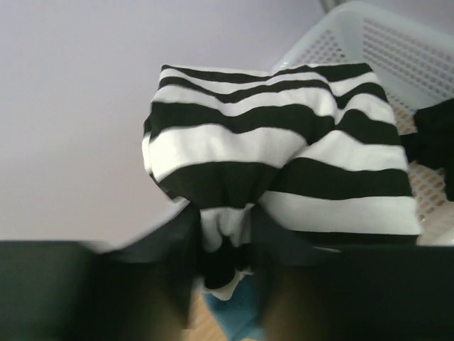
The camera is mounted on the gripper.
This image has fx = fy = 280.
Question: Which side should I shove the basket at x=410, y=56 from, right or left, so it slides out of the frame across the closer side edge?
[A] right [B] left
Answer: B

Question: Which direction of camera yaw, right or left, would bring the basket at x=410, y=56 closer to the middle of the image?
[A] left [B] right
Answer: B

